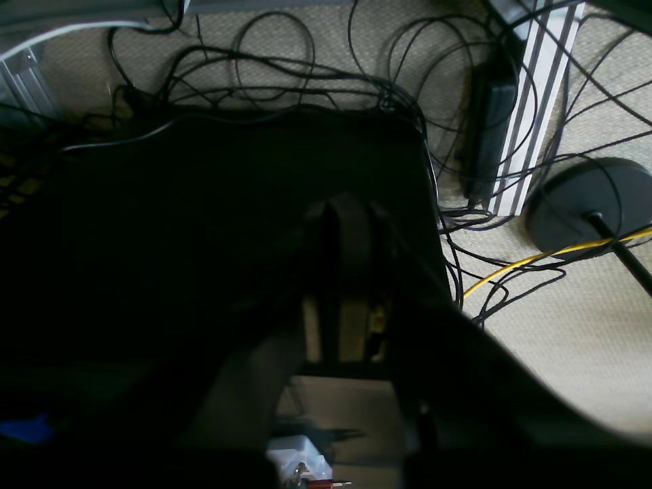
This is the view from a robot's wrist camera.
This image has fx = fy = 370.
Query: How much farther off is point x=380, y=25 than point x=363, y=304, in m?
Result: 0.464
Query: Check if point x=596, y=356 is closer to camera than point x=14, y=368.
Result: no
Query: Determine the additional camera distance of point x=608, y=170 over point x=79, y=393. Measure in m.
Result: 0.328
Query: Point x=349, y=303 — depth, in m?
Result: 0.092
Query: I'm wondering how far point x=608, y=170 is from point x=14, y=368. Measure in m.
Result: 0.842
